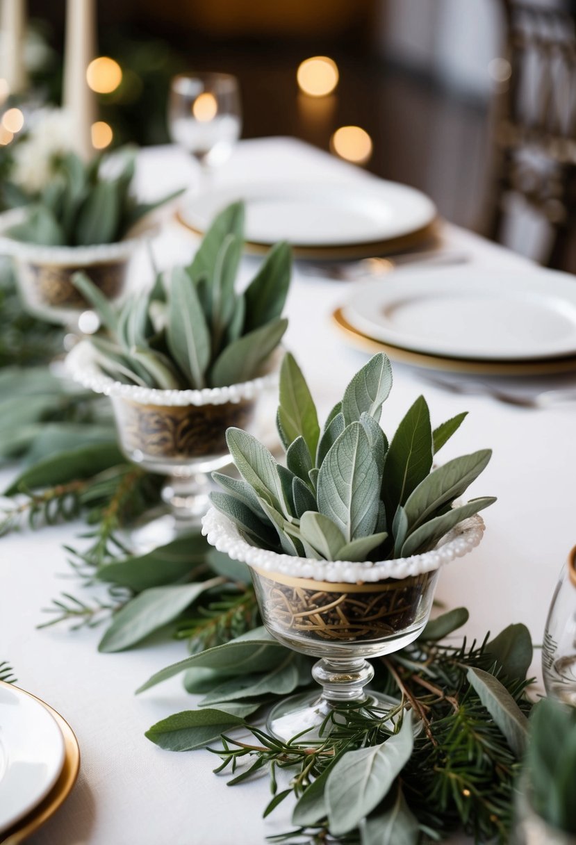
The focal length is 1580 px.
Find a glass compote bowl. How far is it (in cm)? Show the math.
Location: (340, 613)
Endpoints: (271, 634), (476, 545)
Span in pixels = √((476 − 271)² + (634 − 545)²) = 223 px
Actual span ≈ 9.8 cm
Depth = focal length × actual span / span in pixels = 1580 × 9.8 / 223 = 69.4 cm
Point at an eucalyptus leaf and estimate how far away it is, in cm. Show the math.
Location: (228, 658)
Endpoints: (137, 691), (282, 646)
Span in pixels = √((282 − 137)² + (691 − 646)²) = 152 px
Actual span ≈ 7.2 cm
Depth = focal length × actual span / span in pixels = 1580 × 7.2 / 152 = 74.8 cm
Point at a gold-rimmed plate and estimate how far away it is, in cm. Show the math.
Location: (321, 216)
Endpoints: (181, 208), (435, 222)
Span in pixels = √((435 − 181)² + (222 − 208)²) = 254 px
Actual span ≈ 24.6 cm
Depth = focal length × actual span / span in pixels = 1580 × 24.6 / 254 = 153.0 cm
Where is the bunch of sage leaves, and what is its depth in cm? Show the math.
Location: (347, 477)
Endpoints: (215, 477), (479, 474)
Span in pixels = √((479 − 215)² + (477 − 474)²) = 264 px
Actual span ≈ 11.8 cm
Depth = focal length × actual span / span in pixels = 1580 × 11.8 / 264 = 70.6 cm
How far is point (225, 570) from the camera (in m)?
0.84
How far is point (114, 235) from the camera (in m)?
1.20
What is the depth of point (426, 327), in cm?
118.7
